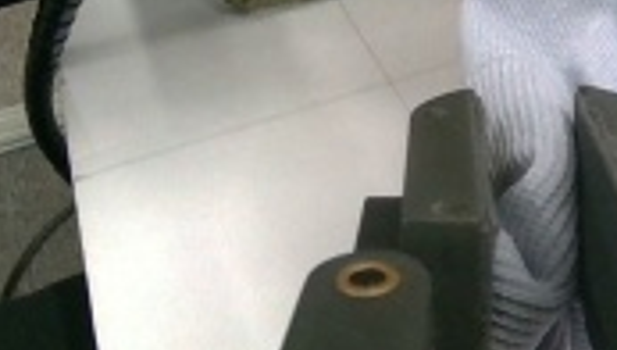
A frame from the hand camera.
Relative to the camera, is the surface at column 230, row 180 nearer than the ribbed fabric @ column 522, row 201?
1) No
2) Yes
1
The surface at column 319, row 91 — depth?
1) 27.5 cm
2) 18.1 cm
1
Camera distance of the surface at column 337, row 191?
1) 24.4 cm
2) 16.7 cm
1
